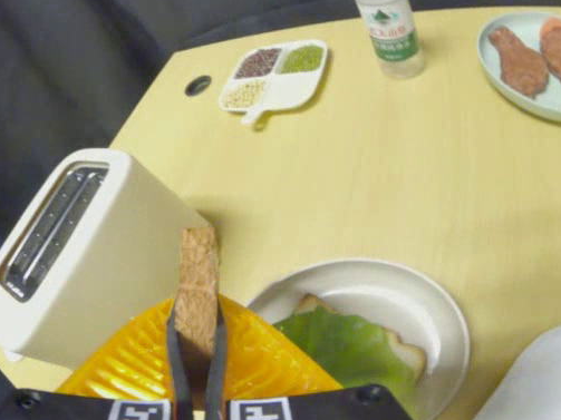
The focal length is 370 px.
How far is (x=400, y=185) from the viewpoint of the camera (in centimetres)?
35.6

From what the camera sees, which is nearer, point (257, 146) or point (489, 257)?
point (489, 257)

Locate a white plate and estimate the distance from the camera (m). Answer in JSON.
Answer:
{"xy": [426, 302], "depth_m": 0.268}

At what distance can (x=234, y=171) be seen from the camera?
449mm

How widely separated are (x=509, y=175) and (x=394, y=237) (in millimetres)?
137

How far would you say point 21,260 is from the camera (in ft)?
0.797

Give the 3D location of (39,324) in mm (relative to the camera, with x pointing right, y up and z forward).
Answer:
(-163, -102, 208)

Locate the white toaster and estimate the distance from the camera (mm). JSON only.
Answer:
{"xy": [104, 248], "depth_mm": 253}

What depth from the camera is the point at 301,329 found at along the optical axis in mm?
272

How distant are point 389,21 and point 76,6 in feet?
2.332

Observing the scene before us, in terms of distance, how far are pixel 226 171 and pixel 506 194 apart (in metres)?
0.327

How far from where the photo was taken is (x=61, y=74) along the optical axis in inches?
26.89

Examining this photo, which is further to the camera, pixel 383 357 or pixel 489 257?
pixel 489 257

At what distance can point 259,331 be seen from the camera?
11.9 cm

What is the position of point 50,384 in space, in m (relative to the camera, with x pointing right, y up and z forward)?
(-0.260, -0.266, 0.339)

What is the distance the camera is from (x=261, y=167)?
1.436 ft

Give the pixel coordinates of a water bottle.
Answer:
(383, 5)

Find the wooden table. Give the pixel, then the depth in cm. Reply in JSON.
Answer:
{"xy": [447, 181], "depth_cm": 33.7}

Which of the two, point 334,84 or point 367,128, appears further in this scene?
point 334,84

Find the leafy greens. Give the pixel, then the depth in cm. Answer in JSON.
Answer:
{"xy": [347, 349], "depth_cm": 25.1}

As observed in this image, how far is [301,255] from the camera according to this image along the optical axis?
352mm

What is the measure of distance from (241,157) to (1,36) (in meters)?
0.648
